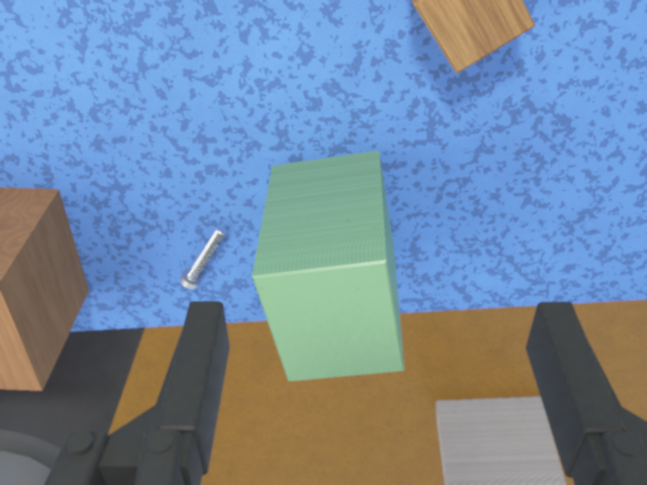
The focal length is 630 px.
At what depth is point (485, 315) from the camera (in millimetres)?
1480

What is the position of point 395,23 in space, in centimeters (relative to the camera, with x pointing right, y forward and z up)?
(2.5, 21.8, 7.6)

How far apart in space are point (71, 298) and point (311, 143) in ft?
0.432

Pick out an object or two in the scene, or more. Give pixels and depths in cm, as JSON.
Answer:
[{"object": "block", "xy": [330, 268], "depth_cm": 20.0}, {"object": "cube", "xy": [473, 26], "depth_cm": 19.1}, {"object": "bolt", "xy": [193, 273], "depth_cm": 28.6}]

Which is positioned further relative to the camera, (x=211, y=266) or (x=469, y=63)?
(x=211, y=266)

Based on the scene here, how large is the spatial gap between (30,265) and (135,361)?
4.801 ft

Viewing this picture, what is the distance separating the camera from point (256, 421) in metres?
1.777

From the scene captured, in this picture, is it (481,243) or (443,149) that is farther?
(481,243)

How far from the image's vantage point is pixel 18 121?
0.248m

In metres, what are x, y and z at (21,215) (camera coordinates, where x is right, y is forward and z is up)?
(-0.121, 0.253, 0.011)

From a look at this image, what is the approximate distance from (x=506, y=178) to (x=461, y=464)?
142.0 centimetres

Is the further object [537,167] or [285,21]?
[537,167]

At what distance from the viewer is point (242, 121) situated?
244mm

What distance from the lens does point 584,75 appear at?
0.228m

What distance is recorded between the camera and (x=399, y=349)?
0.223 m

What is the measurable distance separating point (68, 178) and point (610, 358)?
1563 millimetres

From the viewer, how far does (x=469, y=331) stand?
151.6 centimetres

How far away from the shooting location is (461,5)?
0.187m
